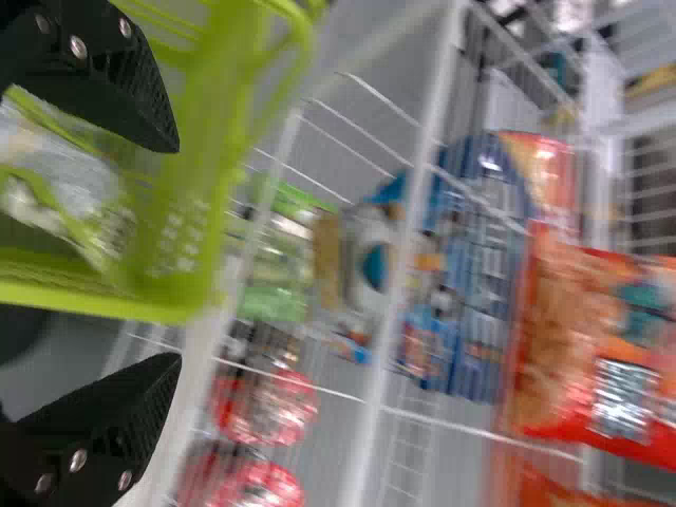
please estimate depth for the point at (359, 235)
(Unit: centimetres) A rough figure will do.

47 centimetres.

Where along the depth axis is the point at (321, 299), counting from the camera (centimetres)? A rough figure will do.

48 centimetres.

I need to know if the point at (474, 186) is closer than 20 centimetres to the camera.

No.

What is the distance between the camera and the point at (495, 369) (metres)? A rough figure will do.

0.37 metres.

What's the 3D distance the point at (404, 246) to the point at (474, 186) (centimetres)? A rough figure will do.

18 centimetres.

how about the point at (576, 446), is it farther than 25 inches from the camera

No.

